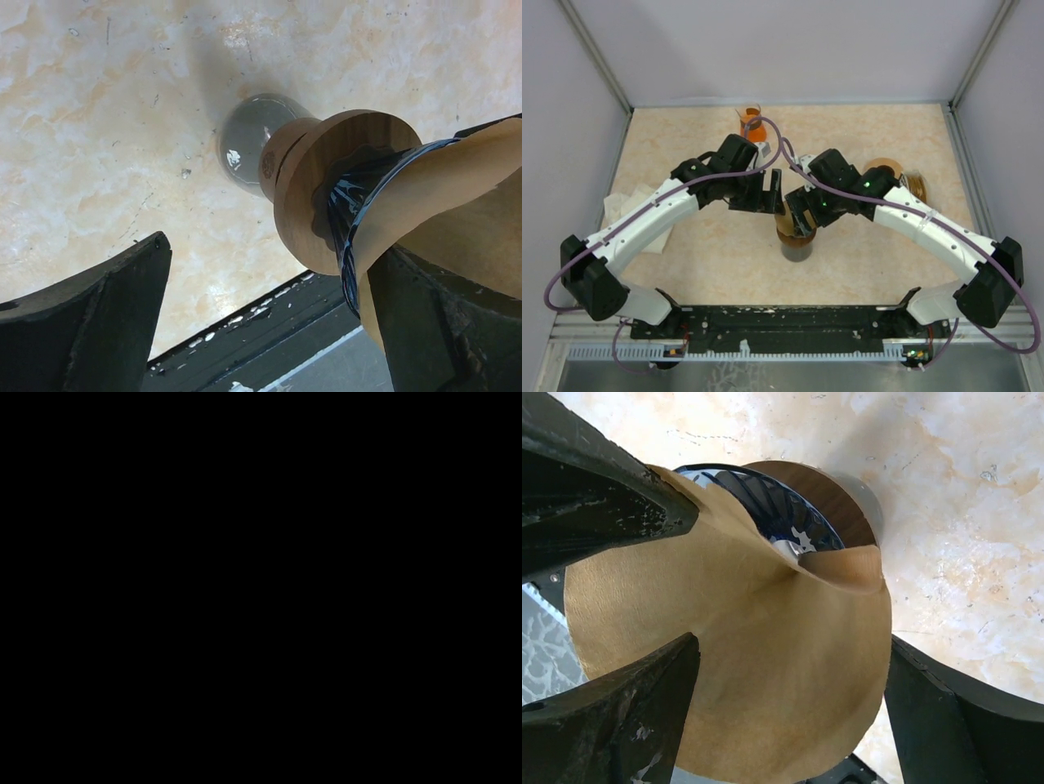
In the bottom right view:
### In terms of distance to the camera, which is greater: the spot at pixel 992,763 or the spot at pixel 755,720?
spot at pixel 755,720

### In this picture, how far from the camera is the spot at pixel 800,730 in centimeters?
11.2

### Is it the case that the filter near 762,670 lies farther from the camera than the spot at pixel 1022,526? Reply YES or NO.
NO

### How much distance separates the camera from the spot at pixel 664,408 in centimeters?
31.3

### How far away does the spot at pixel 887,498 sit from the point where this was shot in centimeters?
27.7

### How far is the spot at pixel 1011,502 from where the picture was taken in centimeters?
25.1

